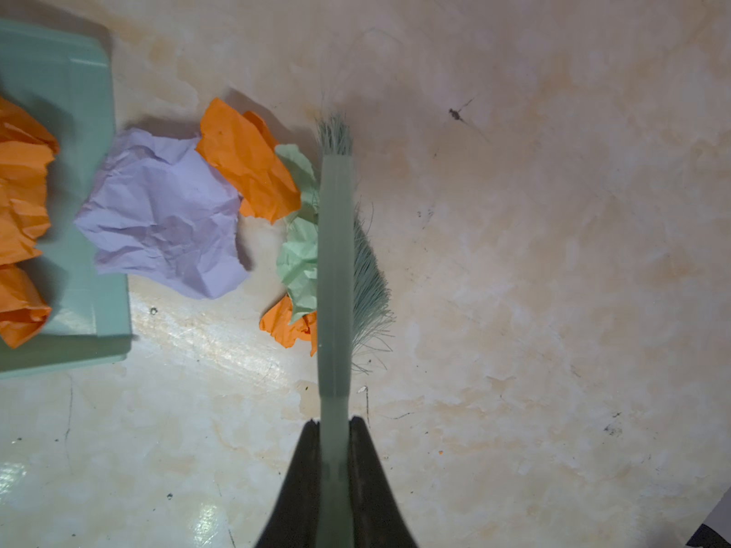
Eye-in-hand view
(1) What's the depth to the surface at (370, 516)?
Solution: 6.3 cm
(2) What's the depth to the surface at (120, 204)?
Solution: 13.9 cm
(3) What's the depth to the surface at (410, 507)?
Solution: 27.5 cm
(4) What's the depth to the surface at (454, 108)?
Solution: 18.8 cm
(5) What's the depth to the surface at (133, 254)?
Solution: 14.6 cm
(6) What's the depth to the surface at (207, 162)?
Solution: 14.6 cm
